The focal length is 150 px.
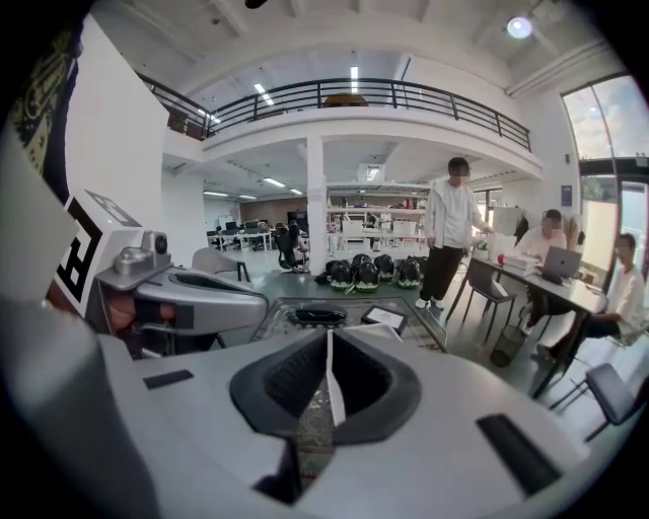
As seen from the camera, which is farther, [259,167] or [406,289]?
[259,167]

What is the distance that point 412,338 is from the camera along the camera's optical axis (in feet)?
1.45

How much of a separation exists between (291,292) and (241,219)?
5.42m

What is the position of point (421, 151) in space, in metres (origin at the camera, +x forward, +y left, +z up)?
(2.680, -1.993, 2.285)

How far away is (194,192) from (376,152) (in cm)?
500.6

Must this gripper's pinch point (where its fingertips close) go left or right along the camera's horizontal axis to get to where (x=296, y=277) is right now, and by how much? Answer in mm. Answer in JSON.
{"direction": "left", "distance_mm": 591}

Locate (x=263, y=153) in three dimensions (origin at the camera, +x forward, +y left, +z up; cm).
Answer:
(302.2, 155.1, 238.7)

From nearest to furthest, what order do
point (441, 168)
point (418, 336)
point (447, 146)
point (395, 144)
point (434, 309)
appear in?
point (418, 336) → point (434, 309) → point (447, 146) → point (395, 144) → point (441, 168)

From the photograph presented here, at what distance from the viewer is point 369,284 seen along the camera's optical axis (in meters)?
1.94

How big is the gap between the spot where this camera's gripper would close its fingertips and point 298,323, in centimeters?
48.6

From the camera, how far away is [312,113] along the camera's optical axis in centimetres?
190.2

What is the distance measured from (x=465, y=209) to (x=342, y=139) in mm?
2108

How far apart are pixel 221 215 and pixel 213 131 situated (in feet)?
11.50

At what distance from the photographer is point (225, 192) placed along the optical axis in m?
4.78

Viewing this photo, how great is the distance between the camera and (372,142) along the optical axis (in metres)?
2.65

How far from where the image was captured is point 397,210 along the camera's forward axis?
7.489 ft

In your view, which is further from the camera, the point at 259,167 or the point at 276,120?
the point at 259,167

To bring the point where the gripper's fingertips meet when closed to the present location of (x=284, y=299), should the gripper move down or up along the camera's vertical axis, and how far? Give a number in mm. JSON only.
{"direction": "down", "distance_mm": 152}

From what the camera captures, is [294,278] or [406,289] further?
[294,278]

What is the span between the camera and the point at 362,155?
3311 mm

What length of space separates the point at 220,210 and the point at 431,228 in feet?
21.95

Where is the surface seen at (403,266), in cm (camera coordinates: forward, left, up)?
(207.6, -104.6, -14.3)

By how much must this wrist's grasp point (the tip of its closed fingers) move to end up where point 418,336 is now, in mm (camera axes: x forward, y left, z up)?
(337, -305, -217)

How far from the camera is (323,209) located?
7.933 ft

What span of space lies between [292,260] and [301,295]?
1.00 metres

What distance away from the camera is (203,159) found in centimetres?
236.2

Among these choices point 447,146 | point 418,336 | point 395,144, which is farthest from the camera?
point 395,144
